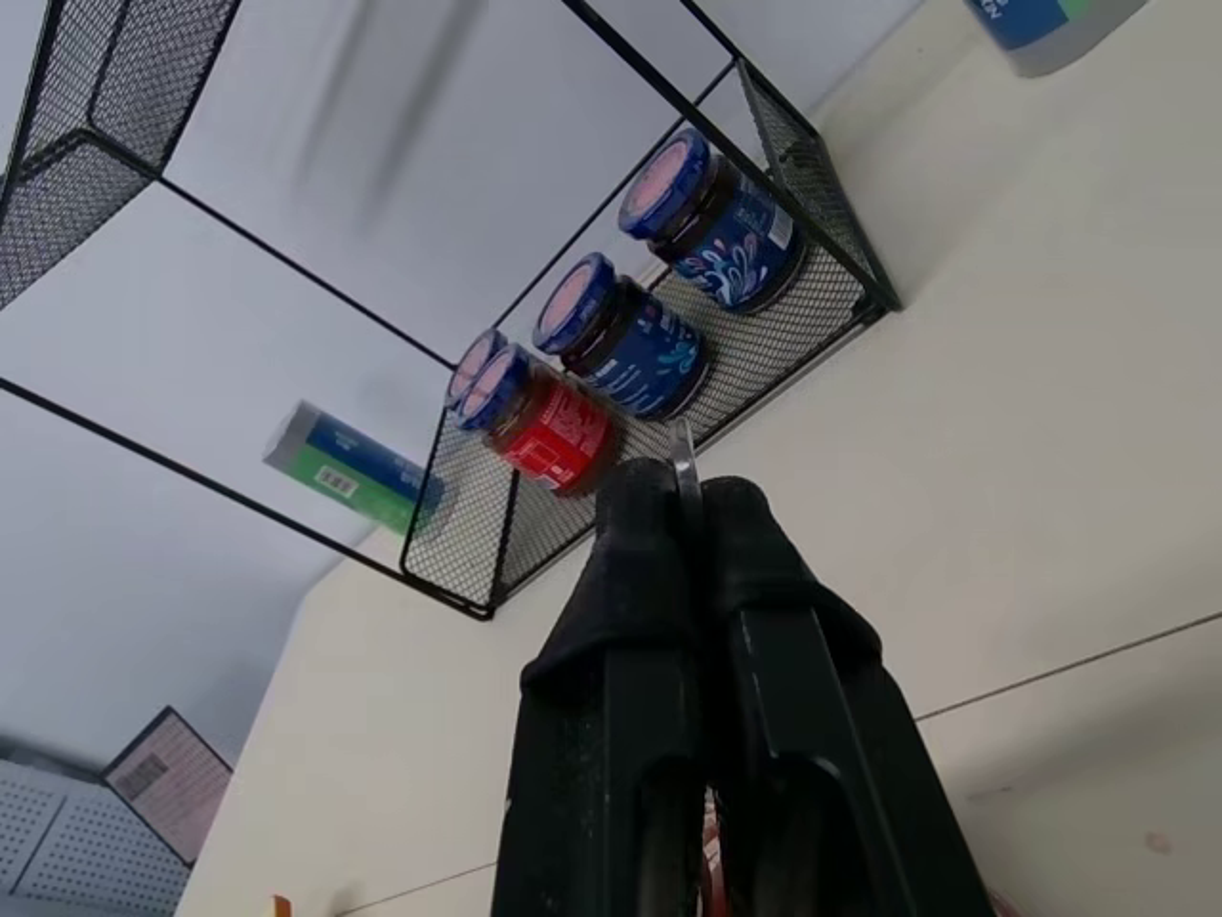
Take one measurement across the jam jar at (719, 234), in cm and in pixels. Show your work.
Actual size: about 9.2 cm
Opposite edges: (645, 168), (784, 291)
Apparent size = sqrt((784 - 645)^2 + (291 - 168)^2) = 186 px
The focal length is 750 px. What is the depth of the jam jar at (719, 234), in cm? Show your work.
Distance = focal length * actual size / apparent size = 750 * 9.2 / 186 = 37.1 cm
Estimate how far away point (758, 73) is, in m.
0.410
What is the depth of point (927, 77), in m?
0.373
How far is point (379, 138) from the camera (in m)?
0.493
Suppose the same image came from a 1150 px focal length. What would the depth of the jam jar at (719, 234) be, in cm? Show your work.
Distance = focal length * actual size / apparent size = 1150 * 9.2 / 186 = 56.9 cm
